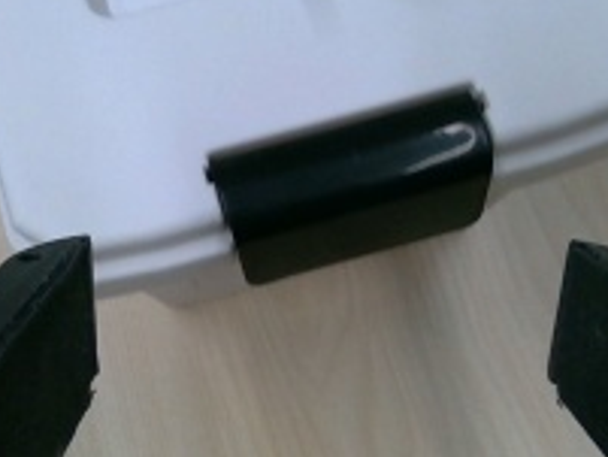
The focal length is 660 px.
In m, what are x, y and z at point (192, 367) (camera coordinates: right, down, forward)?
(-0.050, 0.062, 0.291)

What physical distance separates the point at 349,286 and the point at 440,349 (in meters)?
0.05

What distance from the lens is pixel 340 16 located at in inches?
6.68

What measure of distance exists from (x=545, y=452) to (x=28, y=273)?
26.3cm

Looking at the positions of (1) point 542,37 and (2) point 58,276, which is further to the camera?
(1) point 542,37

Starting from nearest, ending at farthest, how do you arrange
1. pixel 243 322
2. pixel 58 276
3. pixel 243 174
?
pixel 58 276, pixel 243 174, pixel 243 322

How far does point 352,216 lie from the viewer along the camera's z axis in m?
0.16

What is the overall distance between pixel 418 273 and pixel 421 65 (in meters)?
0.15

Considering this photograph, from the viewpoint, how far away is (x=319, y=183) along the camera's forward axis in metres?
0.16

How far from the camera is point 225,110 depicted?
16.2 cm

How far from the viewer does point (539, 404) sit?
0.29 metres

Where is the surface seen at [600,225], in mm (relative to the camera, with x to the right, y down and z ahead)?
(137, -1, 314)

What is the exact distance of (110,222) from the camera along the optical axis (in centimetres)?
15.5

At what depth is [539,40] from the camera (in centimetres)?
16.9

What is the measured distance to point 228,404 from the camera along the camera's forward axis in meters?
0.29

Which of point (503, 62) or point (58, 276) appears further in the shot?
point (503, 62)

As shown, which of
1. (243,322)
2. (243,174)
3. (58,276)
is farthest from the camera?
(243,322)

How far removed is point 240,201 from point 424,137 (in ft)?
0.15

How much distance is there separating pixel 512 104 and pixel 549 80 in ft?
0.04

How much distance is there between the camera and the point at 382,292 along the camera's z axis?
0.30 m

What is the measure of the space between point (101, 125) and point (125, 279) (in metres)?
0.04

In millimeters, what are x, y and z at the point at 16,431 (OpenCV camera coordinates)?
(-32, 22, 71)

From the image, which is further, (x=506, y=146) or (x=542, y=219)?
(x=542, y=219)
